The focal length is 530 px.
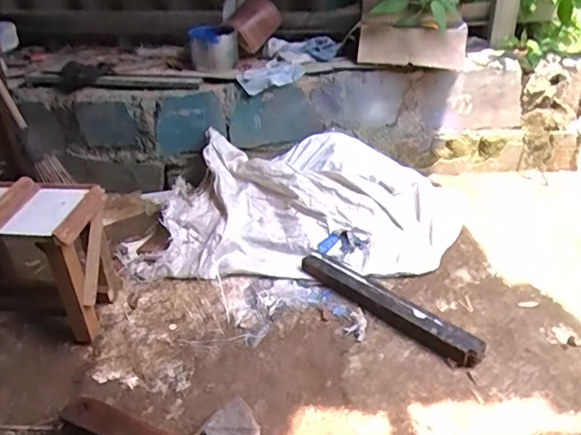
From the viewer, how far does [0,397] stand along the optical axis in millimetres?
1155

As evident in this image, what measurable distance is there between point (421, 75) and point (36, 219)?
115.1cm

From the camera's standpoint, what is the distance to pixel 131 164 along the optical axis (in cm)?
177.0

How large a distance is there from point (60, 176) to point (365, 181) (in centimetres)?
94.9

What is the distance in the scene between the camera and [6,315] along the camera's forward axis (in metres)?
1.309

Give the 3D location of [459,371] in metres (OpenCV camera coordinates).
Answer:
(0.350, 0.320, 1.092)

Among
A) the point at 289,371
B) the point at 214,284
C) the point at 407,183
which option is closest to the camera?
the point at 289,371

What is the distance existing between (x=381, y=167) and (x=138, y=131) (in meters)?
0.778

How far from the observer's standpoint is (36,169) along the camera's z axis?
1.627 meters

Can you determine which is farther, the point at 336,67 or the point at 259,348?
the point at 336,67

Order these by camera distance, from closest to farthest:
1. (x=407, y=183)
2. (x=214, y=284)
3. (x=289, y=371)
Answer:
(x=289, y=371) → (x=214, y=284) → (x=407, y=183)

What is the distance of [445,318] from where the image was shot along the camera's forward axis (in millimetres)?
1213

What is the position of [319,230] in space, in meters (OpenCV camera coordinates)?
(0.078, 0.035, 1.410)

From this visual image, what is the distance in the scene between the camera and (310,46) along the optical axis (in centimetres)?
175.5

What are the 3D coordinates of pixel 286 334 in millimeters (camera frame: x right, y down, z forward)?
(-9, 268, 1204)

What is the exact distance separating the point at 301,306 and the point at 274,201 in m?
0.343

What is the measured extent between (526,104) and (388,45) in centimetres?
48.6

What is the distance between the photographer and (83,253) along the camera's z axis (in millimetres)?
1111

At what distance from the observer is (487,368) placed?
1.087 metres

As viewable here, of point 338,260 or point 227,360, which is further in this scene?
point 338,260

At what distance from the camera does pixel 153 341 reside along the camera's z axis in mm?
1202

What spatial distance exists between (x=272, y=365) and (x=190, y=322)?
0.246 m

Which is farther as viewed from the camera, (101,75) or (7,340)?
(101,75)
